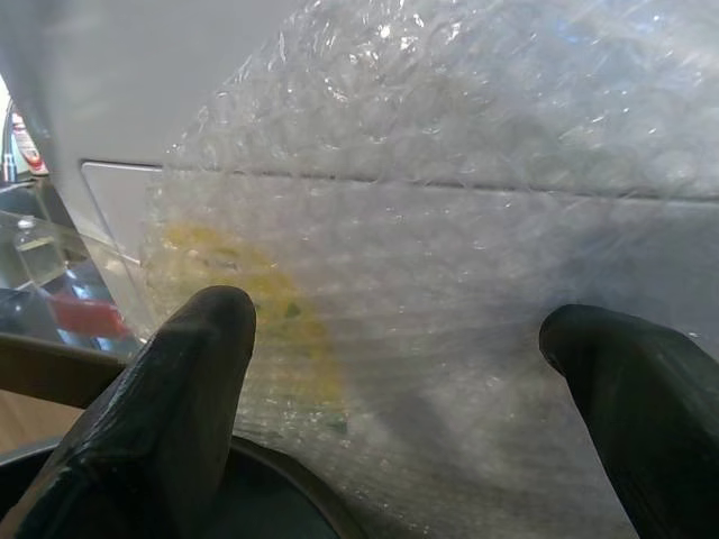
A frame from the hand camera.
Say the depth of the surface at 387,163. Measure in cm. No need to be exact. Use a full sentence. Judging by eye, the surface at 387,163 is 10cm from the camera.
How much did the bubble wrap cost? The photo doesn't show what the bubble wrap cost, so I can't tell.
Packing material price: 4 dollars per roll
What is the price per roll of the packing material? 4 dollars per roll
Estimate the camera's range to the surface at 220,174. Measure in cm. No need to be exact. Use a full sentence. From the viewpoint of this photo, the surface at 220,174 is 12cm away.
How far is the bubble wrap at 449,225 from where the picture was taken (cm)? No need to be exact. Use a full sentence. The distance between the camera and the bubble wrap at 449,225 comes out to 10cm.
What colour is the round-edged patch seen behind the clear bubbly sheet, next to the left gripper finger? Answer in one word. Yellow
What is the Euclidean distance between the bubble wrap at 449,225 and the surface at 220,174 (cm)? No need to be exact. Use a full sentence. The bubble wrap at 449,225 and the surface at 220,174 sit about 6cm from each other.
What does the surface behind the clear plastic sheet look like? It is a smooth, pale grey or white surface with a thin dark seam running across it.
